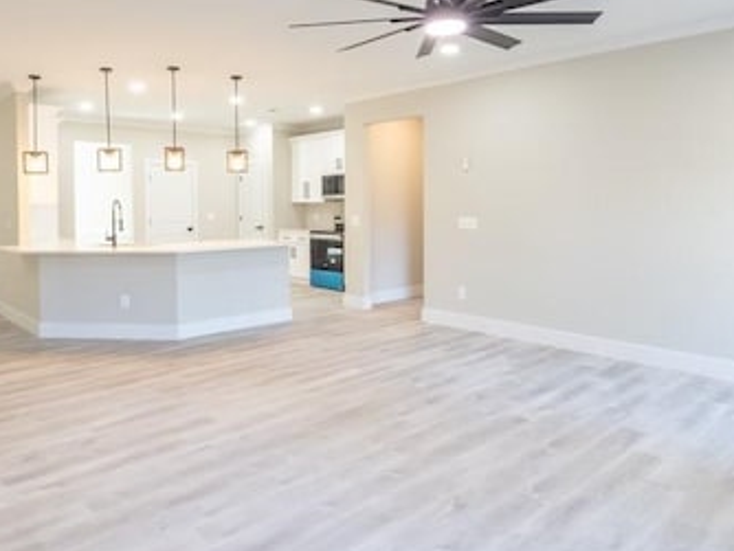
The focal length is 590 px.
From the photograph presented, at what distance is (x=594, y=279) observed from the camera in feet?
18.1

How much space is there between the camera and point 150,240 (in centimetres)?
884

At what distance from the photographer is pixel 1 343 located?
5.38 meters

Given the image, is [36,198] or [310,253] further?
[310,253]

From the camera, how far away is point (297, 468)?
123 inches

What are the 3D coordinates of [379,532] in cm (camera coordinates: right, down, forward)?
(2, 105, 261)

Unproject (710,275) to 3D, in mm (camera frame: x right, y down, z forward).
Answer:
(2589, -44, 4945)

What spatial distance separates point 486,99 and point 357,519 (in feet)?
15.0

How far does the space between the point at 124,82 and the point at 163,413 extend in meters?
3.78

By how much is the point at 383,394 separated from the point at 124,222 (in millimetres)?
5999

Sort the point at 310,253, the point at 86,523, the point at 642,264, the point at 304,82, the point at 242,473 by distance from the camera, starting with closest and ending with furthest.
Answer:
the point at 86,523 < the point at 242,473 < the point at 642,264 < the point at 304,82 < the point at 310,253

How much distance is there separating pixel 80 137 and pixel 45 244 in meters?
2.87

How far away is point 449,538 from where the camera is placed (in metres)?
2.61

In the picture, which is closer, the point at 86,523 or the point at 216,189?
the point at 86,523

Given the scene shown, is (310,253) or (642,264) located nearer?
(642,264)

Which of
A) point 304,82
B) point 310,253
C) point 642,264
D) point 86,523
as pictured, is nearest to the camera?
point 86,523

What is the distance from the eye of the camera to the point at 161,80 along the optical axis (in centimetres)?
575

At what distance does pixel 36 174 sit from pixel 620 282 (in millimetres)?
5784

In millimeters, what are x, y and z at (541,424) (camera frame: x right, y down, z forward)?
(1020, 877, 3878)

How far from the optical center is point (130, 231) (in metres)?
8.64

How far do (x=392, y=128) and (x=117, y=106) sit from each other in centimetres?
366

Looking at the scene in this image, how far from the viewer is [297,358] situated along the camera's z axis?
512 centimetres

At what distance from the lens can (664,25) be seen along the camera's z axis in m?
4.74
